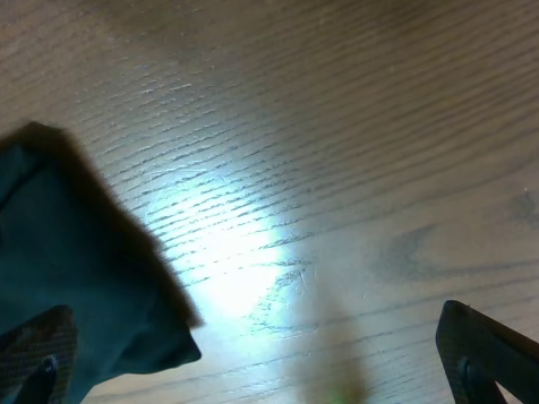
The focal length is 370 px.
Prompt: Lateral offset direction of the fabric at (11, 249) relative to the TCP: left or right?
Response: Left, as far as I can tell.

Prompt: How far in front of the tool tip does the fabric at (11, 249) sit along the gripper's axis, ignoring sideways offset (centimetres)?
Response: Still 9.7 centimetres.

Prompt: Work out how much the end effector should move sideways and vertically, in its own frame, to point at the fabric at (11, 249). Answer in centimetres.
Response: It's 13.3 centimetres left and 3.7 centimetres down.

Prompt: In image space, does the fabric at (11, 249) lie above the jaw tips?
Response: Yes.

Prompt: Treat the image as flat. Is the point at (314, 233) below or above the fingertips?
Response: In the image, the point at (314, 233) is above the fingertips.

